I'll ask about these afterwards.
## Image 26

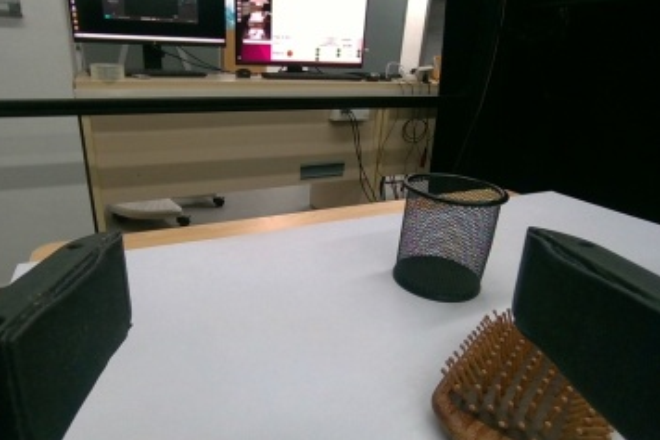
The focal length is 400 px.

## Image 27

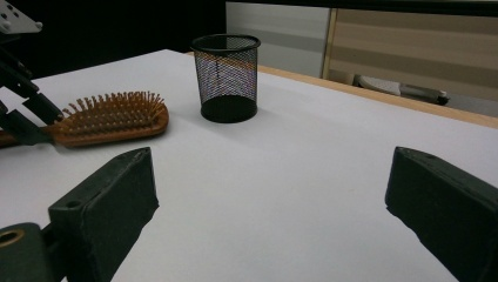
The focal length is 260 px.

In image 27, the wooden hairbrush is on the left.
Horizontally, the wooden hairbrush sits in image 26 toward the right.
